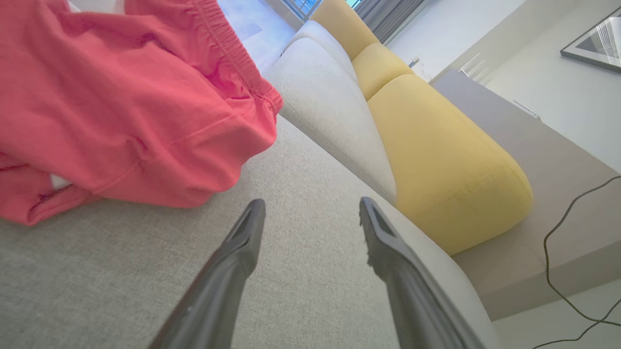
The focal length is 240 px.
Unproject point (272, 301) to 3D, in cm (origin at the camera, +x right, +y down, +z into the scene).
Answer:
(-3.4, 10.3, 20.8)

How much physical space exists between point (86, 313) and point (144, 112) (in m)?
0.12

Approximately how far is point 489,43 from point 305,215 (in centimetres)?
204.3

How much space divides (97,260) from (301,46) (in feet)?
4.10

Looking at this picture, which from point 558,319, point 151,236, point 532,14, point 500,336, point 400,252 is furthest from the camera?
point 532,14

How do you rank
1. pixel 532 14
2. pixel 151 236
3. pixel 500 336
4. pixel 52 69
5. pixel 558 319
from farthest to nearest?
pixel 532 14 > pixel 500 336 > pixel 558 319 > pixel 151 236 > pixel 52 69

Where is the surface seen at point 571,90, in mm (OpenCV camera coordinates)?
(1358, -494, 1164)

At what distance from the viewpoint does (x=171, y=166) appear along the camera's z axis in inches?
5.72

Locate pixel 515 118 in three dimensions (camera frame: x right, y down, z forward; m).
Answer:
(0.928, -0.301, 1.047)

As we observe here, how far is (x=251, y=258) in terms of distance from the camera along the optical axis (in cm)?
8.5

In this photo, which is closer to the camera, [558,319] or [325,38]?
[558,319]

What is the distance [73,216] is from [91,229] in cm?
1.3

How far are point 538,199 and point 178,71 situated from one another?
1098mm

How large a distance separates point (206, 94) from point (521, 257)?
1016mm

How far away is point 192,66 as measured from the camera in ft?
0.58

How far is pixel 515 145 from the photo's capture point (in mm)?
977

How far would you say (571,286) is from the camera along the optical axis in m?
0.75

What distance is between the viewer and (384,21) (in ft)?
10.34

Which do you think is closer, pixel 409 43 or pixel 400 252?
pixel 400 252

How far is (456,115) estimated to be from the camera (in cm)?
97.1

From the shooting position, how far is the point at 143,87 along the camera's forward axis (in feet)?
0.43

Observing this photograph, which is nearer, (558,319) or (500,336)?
(558,319)

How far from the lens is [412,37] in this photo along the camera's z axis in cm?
255.3
